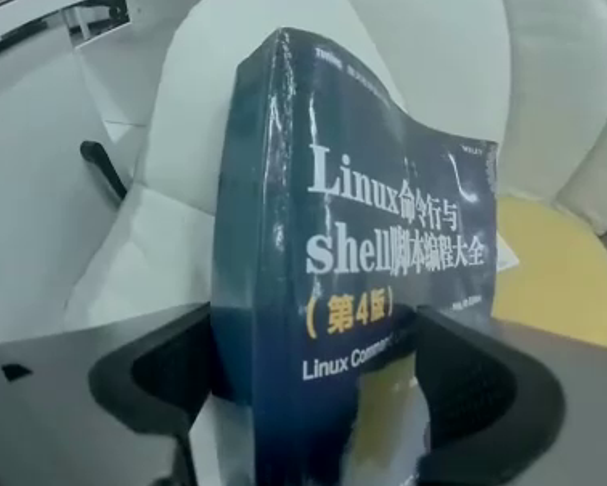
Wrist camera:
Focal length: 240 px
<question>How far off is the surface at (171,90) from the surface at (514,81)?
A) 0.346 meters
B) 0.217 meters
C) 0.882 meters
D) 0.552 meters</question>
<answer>A)</answer>
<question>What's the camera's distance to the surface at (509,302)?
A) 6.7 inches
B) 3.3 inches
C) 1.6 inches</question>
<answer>A)</answer>
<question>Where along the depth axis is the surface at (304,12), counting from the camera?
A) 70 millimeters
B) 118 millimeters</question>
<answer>B)</answer>
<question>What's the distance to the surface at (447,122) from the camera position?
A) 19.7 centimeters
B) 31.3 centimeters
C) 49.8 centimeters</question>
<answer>A)</answer>
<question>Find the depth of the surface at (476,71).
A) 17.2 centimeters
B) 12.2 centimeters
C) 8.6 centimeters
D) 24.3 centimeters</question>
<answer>A)</answer>
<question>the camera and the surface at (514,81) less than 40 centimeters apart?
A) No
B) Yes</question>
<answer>B)</answer>
